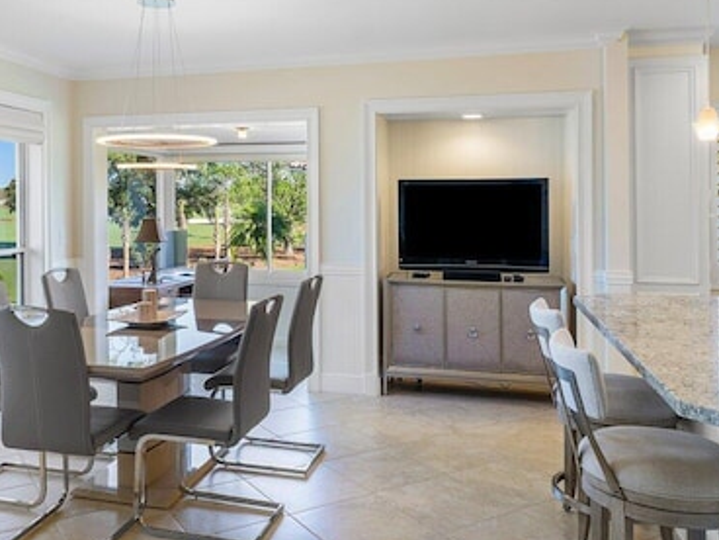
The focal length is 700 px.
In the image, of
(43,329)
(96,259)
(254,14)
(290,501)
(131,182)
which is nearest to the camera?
(43,329)

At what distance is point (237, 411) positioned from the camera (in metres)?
2.79

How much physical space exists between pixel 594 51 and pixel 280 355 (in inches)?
145

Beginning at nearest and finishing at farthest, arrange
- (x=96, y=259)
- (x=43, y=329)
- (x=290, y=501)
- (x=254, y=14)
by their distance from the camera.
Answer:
1. (x=43, y=329)
2. (x=290, y=501)
3. (x=254, y=14)
4. (x=96, y=259)

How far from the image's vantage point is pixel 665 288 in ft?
15.7

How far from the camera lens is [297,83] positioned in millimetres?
5065

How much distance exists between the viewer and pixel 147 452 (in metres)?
3.29

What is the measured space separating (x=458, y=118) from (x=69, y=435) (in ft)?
12.7

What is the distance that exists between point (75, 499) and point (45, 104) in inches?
123

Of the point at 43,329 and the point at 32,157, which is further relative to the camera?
the point at 32,157

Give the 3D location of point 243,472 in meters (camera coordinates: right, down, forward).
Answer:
(-0.60, 1.03, 3.59)

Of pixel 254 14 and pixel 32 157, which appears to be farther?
pixel 32 157

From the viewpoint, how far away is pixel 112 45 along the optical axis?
14.8 feet

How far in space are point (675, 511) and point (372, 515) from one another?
1494mm

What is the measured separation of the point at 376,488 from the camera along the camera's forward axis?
3478mm

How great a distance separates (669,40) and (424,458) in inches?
119

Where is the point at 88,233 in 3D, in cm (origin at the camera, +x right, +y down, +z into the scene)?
(-220, -29, 544)

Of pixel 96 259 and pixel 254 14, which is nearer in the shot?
pixel 254 14

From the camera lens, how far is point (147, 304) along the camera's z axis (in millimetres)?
3646

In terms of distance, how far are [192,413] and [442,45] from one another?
10.1 ft

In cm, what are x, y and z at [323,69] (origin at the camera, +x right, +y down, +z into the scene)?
(-27, -147, 502)

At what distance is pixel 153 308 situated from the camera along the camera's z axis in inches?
143

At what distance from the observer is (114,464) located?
11.9ft
